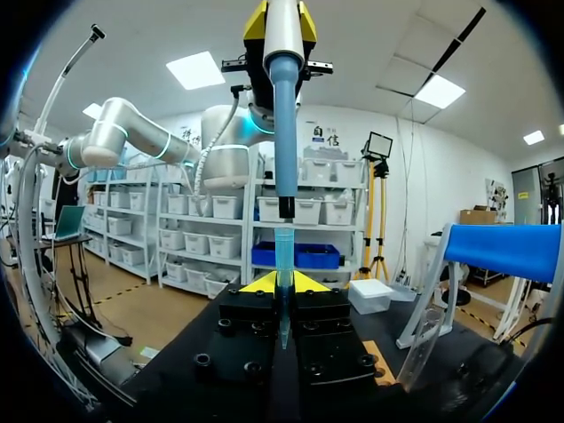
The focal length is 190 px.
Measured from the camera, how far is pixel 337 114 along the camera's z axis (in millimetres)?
2332

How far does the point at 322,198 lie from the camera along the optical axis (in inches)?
69.55

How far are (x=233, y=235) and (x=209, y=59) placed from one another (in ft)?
6.69

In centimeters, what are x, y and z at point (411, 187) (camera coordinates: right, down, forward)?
(185.9, -33.5, 221.0)

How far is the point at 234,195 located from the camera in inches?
89.82

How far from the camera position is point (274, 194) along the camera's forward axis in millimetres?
2289

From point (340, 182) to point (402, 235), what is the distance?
1299 millimetres

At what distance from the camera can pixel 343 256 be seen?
1850mm

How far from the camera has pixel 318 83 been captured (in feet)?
6.16

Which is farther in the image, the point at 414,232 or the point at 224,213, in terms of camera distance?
the point at 414,232

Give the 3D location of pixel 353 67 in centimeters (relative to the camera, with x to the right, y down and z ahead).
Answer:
(76.5, -155.0, 148.3)

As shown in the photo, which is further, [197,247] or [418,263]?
[418,263]

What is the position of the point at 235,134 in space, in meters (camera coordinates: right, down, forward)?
(-0.093, -0.152, 0.344)

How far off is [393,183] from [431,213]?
84.5 centimetres

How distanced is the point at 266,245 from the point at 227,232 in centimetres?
54.3

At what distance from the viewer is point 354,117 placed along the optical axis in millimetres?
2309

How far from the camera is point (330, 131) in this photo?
2.33 meters

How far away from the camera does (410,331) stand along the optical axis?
0.25m

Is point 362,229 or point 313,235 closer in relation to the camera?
point 362,229

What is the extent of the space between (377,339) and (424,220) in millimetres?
2653

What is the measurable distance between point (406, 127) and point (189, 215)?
3.27 meters
